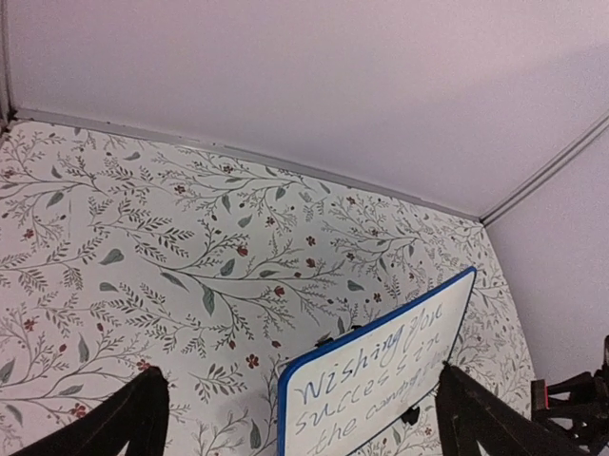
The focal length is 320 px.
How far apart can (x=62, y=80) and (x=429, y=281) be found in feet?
2.385

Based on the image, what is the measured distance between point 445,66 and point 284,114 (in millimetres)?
280

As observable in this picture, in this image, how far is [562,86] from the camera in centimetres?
48.5

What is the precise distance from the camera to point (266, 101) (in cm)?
47.9

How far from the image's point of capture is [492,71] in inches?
18.20

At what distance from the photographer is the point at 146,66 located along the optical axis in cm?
38.9

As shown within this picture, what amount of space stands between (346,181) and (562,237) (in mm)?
607

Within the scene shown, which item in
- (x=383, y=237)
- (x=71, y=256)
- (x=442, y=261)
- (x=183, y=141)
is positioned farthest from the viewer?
(x=442, y=261)

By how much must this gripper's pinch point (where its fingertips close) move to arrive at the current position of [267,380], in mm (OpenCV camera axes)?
(-40, 135, 260)

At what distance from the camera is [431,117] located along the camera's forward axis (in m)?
0.545

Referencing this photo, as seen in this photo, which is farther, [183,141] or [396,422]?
[183,141]

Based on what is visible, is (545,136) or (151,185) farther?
(545,136)

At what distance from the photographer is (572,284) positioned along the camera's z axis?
61.1cm

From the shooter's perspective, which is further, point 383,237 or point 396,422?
point 383,237

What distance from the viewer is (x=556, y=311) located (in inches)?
25.03

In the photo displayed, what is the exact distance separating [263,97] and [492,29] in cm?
39.0

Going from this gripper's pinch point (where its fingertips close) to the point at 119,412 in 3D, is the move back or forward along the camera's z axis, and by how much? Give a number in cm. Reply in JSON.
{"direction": "back", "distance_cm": 3.0}

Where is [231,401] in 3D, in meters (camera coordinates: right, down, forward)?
(-0.078, 0.199, 0.321)

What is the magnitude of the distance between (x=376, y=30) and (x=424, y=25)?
0.076 m

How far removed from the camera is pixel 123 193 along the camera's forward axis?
1.290 feet

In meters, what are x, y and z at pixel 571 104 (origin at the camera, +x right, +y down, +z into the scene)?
(0.616, -0.272, 0.528)

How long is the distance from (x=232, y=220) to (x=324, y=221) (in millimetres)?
160

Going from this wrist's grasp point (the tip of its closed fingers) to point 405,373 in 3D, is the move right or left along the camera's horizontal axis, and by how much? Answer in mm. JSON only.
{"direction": "right", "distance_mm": 117}

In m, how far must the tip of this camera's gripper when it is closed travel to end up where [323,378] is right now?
0.150

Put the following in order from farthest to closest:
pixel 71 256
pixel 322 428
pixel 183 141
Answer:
pixel 183 141 → pixel 71 256 → pixel 322 428

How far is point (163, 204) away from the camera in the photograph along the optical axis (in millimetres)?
416

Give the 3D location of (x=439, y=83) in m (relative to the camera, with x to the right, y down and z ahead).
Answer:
(0.233, -0.238, 0.481)
